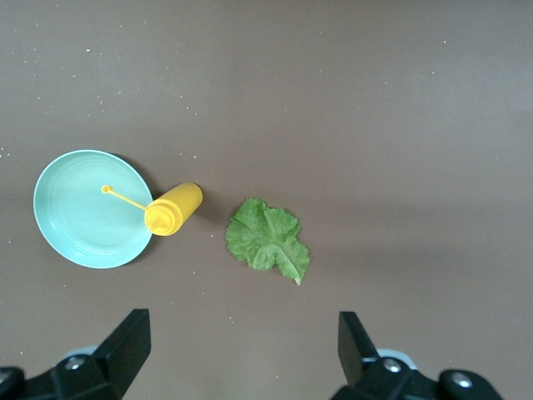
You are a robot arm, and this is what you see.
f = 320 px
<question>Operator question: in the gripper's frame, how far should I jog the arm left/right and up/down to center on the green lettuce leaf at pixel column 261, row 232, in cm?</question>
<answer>You'd move 0.3 centimeters right and 3.7 centimeters down.</answer>
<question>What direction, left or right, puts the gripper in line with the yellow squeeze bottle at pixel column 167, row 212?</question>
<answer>The yellow squeeze bottle at pixel column 167, row 212? left.</answer>
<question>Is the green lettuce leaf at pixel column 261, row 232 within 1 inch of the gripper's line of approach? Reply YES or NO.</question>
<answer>NO.</answer>
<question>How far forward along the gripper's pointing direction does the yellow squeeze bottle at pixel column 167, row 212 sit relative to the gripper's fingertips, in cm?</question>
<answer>23.3 centimeters forward.</answer>
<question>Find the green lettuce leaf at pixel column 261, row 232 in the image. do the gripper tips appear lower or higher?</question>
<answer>In the image, the gripper tips appear lower than the green lettuce leaf at pixel column 261, row 232.</answer>
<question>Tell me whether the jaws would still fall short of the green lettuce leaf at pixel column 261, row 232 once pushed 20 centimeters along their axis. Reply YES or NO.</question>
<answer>YES.</answer>
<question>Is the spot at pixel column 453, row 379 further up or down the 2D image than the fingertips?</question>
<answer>In the 2D image, the spot at pixel column 453, row 379 appears further down.</answer>
